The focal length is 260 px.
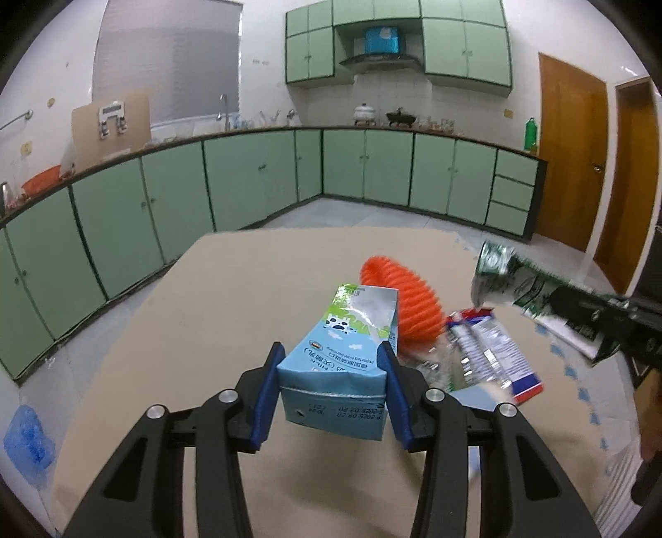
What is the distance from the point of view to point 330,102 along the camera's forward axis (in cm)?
241.2

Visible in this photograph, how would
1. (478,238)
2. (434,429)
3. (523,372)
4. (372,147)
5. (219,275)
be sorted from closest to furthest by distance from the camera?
(434,429), (523,372), (219,275), (478,238), (372,147)

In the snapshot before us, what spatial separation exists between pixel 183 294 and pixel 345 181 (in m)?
2.294

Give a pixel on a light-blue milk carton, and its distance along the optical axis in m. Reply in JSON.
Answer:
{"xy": [344, 344], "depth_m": 0.123}

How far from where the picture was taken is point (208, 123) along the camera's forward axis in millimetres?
1433

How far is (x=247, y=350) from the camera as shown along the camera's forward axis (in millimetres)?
244

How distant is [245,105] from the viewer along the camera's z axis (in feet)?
6.082

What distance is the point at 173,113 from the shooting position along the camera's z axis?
133.1 cm

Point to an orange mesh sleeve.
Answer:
(406, 302)

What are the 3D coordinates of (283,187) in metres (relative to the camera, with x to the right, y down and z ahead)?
(-0.406, -0.796, 2.009)

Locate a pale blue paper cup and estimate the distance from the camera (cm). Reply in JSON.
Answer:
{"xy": [476, 393], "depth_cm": 14.4}

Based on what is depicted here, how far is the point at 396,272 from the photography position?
25.9cm

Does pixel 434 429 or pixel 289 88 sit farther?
pixel 289 88

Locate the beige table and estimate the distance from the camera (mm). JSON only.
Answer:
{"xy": [207, 311], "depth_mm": 294}

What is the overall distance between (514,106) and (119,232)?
3229 millimetres

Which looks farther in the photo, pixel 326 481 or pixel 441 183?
pixel 441 183

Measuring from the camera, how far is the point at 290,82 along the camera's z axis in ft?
6.932

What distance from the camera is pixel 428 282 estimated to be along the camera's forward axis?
0.342 metres

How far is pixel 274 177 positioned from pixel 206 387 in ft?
6.407

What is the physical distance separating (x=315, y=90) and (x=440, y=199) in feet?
6.574

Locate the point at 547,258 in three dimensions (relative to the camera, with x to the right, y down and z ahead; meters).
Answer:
(1.758, -0.191, 1.492)
